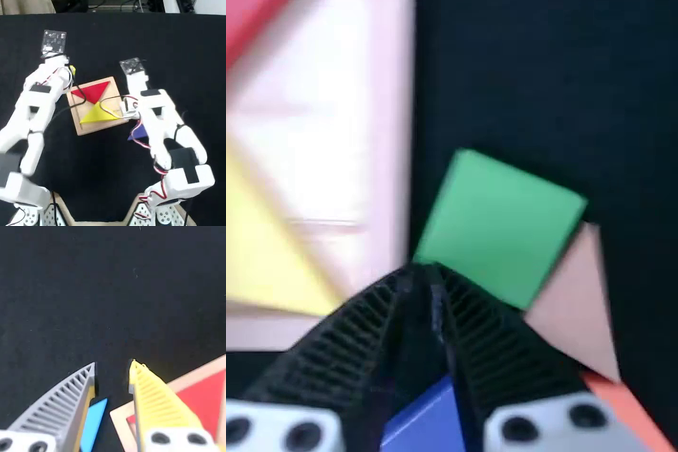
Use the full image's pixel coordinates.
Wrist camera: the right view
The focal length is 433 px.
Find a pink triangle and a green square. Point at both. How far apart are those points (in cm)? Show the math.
Pink triangle: pixel (578, 304), depth ≈ 12.5 cm
Green square: pixel (501, 227), depth ≈ 11.7 cm
Offset in the image plane ≈ 3.2 cm
Depth offset = 12.5 - 11.7 = 0.8 cm
Total distance = √(offset in the image plane² + depth offset²) = √(3.2² + 0.8²) = 3.3 cm
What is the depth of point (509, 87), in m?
0.117
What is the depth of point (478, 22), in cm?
11.4
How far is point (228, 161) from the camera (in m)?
0.123
